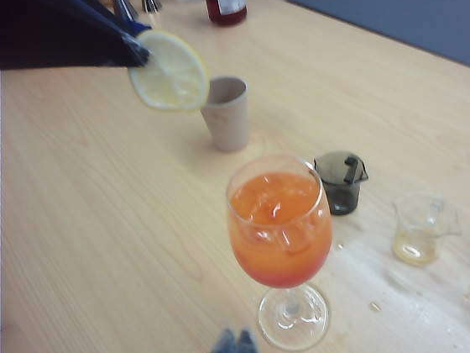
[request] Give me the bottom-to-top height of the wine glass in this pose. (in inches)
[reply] 7.7 inches
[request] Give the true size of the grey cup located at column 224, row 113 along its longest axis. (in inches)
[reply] 4.2 inches
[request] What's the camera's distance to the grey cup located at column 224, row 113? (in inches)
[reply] 20.3 inches
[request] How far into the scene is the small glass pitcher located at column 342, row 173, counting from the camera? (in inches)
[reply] 19.4 inches
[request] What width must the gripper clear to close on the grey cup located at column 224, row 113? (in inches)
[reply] 2.4 inches
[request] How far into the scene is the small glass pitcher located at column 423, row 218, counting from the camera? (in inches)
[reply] 18.2 inches
